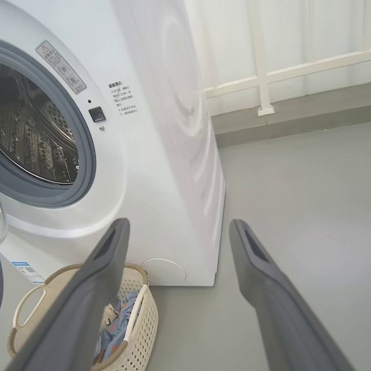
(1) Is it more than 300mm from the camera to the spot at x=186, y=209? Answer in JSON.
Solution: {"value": true}
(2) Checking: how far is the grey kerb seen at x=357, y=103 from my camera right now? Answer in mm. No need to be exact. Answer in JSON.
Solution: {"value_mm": 1075}
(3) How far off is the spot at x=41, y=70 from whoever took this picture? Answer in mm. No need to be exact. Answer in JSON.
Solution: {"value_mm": 387}
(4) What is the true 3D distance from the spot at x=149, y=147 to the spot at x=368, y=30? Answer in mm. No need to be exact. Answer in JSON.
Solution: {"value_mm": 1134}
